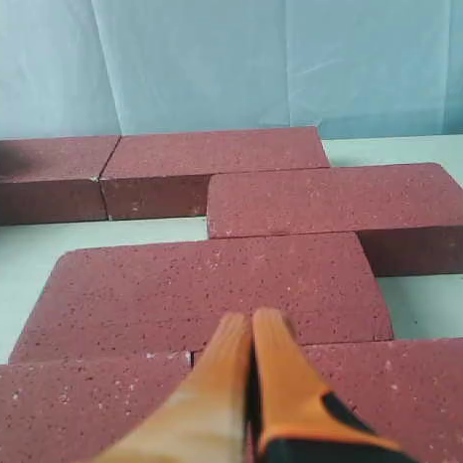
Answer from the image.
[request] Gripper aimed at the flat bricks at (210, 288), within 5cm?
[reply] no
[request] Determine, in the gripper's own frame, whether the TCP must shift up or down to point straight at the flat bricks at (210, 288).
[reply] In the end effector's frame, the vertical direction toward the flat bricks at (210, 288) is down.
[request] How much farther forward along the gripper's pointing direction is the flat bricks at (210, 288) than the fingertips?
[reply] Moving straight along its axis, the tool tip reaches the level of the flat bricks at (210, 288) after 8.1in.
